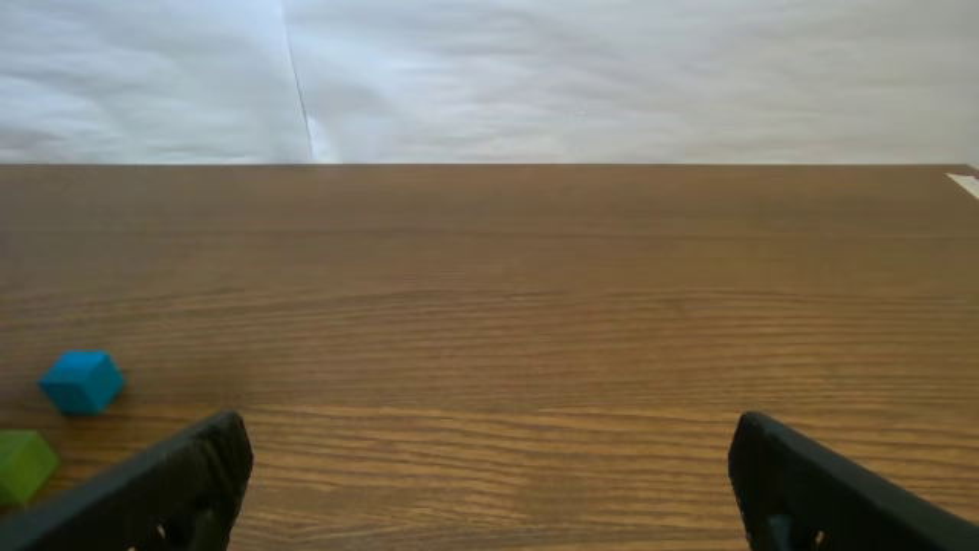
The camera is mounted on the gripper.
How far are the tips of the gripper jaws from the blue cube at pixel (80, 381)? Reply in plain English.
From the fingertips, the distance to the blue cube at pixel (80, 381) comes to 0.311 m.

